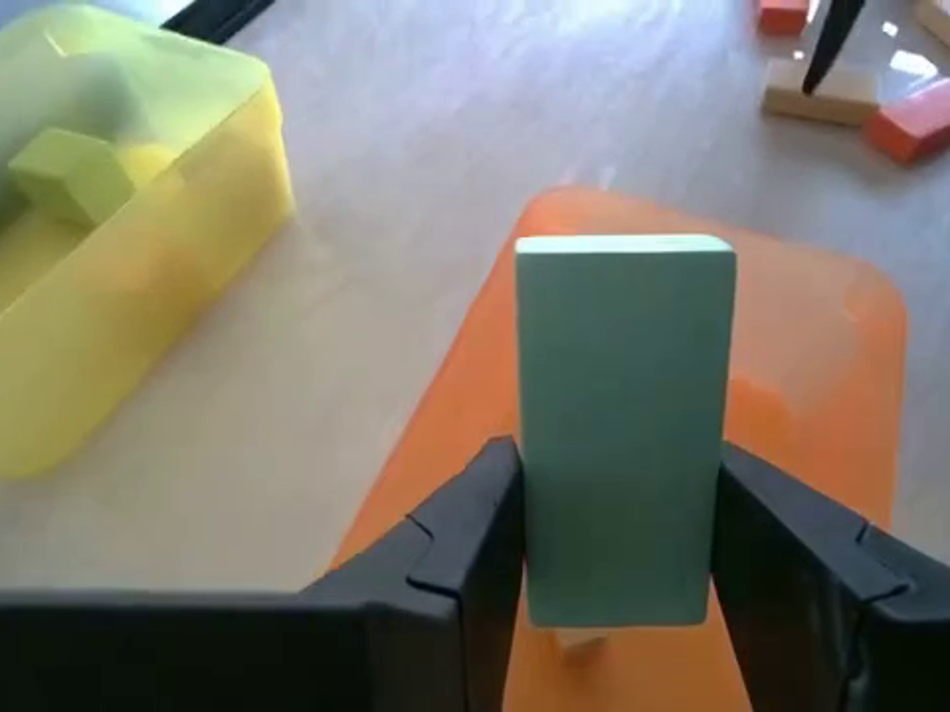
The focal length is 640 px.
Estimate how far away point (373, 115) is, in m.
0.348
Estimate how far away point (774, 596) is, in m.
0.075
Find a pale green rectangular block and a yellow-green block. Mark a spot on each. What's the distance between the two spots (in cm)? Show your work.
Pale green rectangular block: at (624, 396), depth: about 8.8 cm
Yellow-green block: at (68, 177), depth: about 27.3 cm
Difference in the image plane: about 22.9 cm
Depth difference = 27.3 - 8.8 = 18.5 cm
Distance = sqrt(difference in the image plane^2 + depth difference^2) = sqrt(22.9^2 + 18.5^2) = 29.4 cm
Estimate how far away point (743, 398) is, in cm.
25.1
